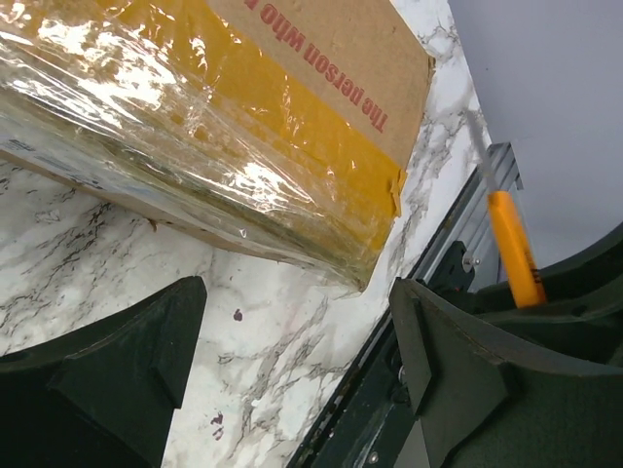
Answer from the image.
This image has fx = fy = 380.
Is the gap between the fingertips and the box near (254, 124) smaller than 4 centimetres? Write 1 for yes and 0 for no. 0
how far ahead along the gripper direction is the screwdriver
Answer in cm. 6.3 centimetres
Left/right offset of the screwdriver with respect to the end effector (cm)? 12.4 centimetres right
